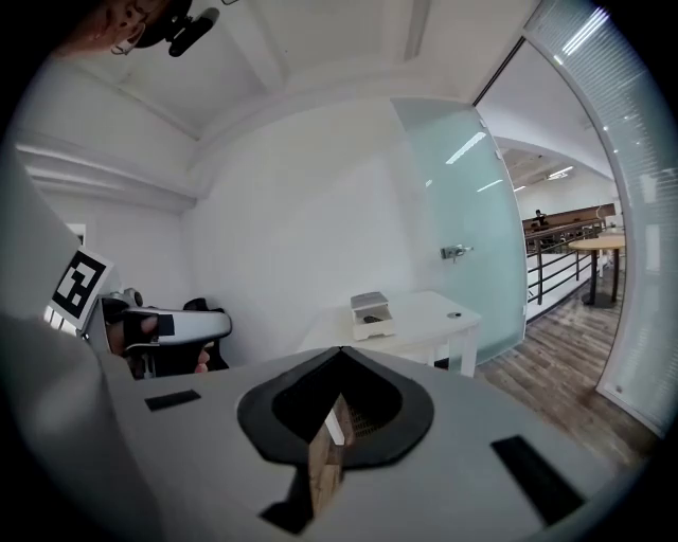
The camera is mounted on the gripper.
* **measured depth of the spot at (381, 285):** 114 centimeters
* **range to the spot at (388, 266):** 113 centimeters
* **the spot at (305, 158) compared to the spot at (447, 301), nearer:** the spot at (447, 301)
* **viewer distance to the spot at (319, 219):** 115 centimeters
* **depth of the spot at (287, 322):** 125 centimeters
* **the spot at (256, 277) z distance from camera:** 124 centimeters
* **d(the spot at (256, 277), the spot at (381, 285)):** 100 centimeters
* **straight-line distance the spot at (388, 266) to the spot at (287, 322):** 91 centimeters
